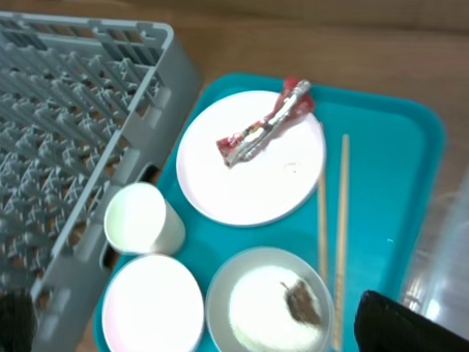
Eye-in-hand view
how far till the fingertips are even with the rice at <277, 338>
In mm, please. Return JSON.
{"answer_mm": 178}
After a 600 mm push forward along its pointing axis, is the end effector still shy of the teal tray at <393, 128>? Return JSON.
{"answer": false}
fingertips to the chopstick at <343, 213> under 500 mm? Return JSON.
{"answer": true}
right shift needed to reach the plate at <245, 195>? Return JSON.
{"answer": true}
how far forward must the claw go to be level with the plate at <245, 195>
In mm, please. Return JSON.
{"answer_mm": 297}
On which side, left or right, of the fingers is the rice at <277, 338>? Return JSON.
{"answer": "right"}
